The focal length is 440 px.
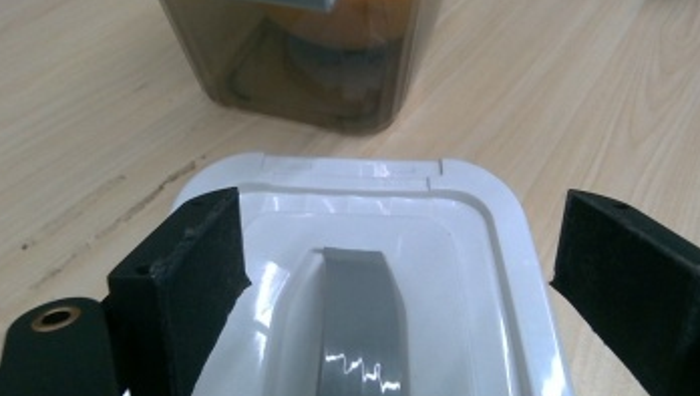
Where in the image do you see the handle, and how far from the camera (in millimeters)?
(363, 344), 139 millimeters

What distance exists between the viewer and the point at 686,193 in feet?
0.737

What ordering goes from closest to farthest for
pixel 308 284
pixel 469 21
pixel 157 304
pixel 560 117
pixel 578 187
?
1. pixel 157 304
2. pixel 308 284
3. pixel 578 187
4. pixel 560 117
5. pixel 469 21

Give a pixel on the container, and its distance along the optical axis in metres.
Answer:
(308, 55), 0.212 metres

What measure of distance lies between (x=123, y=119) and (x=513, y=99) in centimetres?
24.2

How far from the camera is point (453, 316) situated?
17.6cm

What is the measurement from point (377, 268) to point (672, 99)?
0.238 metres

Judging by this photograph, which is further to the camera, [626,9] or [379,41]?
[626,9]

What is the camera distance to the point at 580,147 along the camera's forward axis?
0.246 metres

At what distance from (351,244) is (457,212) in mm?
54

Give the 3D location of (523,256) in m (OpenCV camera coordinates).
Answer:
(0.077, 0.026, 0.192)

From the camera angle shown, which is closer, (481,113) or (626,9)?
(481,113)

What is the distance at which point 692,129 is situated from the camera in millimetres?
253

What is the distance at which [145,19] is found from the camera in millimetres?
336

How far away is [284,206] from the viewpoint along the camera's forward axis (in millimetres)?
221

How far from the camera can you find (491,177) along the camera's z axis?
219mm

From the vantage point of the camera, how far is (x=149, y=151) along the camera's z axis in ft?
0.817

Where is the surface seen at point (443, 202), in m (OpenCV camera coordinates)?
(0.046, 0.002, 0.215)

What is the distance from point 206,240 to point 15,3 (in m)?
0.407
